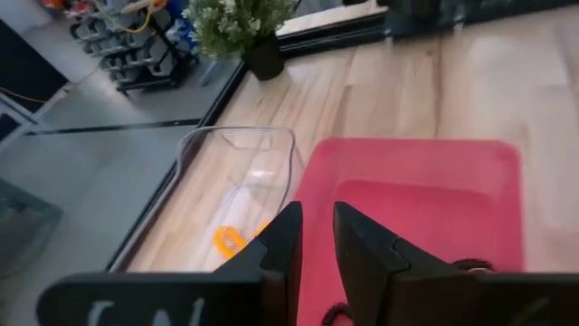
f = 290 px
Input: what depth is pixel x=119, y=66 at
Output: 3.4 m.
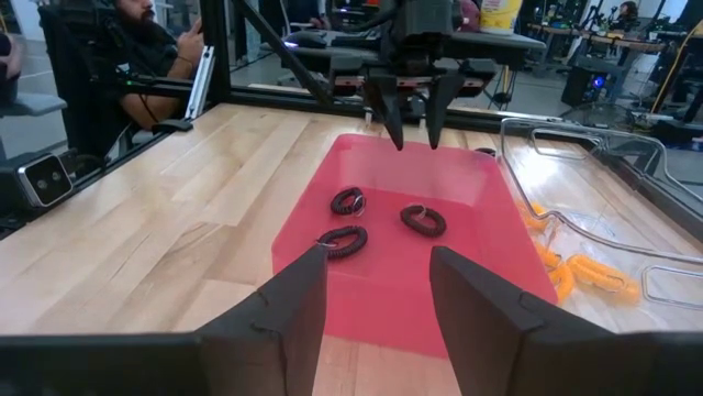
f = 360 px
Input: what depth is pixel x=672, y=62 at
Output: 3.4 m.
